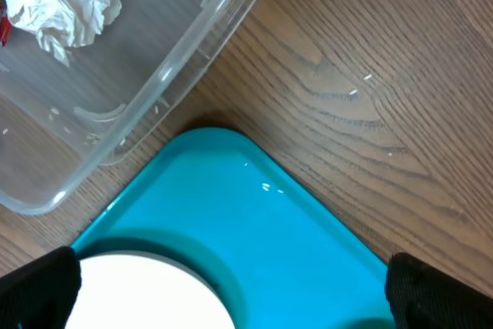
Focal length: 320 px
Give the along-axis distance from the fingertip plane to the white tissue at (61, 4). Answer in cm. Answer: 13.8
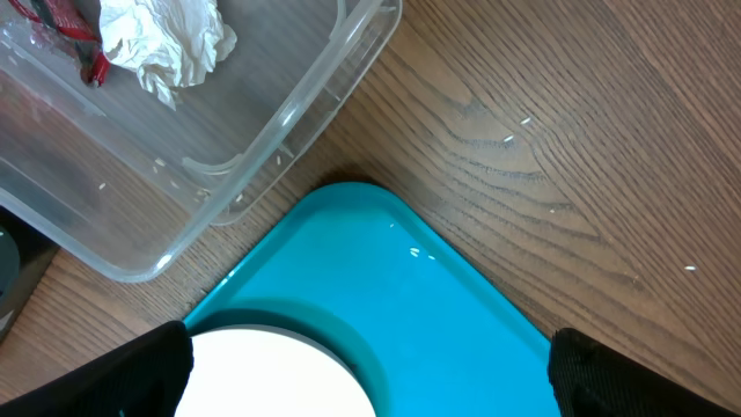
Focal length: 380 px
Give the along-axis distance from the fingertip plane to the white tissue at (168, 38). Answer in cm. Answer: 13.4
